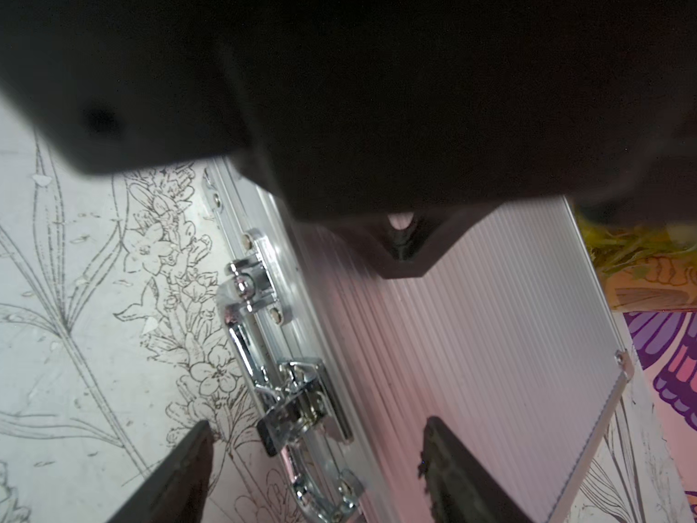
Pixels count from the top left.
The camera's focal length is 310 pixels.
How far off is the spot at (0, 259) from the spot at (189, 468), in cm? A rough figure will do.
11 centimetres.
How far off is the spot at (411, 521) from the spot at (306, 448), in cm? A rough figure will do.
4 centimetres.
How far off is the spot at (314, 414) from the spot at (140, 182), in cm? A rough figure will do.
12 centimetres.
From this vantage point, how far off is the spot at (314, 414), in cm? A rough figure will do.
11 centimetres.
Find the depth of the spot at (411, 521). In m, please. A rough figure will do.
0.11 metres.
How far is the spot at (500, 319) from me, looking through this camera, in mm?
161 millimetres.
